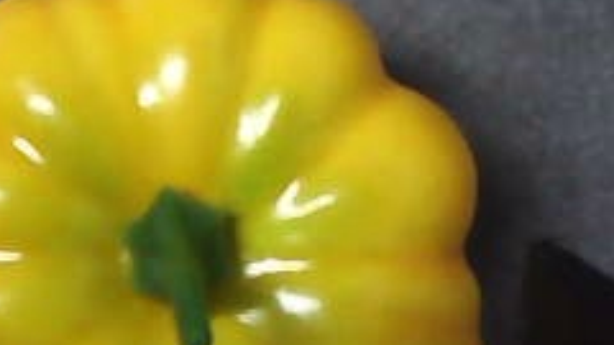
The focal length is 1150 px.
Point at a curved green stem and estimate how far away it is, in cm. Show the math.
Pixel: (180, 244)
Endpoints: (131, 257), (219, 284)
Span in pixels = √((219 - 131)² + (284 - 257)²) = 92 px
Actual span ≈ 1.1 cm
Depth = focal length × actual span / span in pixels = 1150 × 1.1 / 92 = 13.8 cm
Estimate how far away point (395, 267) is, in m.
0.139
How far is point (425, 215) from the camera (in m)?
0.140
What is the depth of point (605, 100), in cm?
18.3
